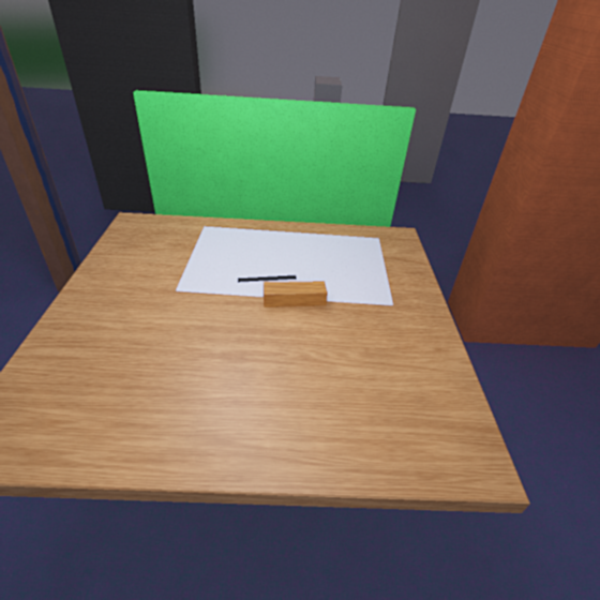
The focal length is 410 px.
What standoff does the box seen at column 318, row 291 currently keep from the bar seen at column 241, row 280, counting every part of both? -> ~44 mm
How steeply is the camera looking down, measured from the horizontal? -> ~39°
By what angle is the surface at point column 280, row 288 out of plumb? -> ~88°
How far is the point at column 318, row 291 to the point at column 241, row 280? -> ~159 mm
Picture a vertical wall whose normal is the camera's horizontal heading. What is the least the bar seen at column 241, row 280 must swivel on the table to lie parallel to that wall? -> ~10°
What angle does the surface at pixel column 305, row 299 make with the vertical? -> ~1°
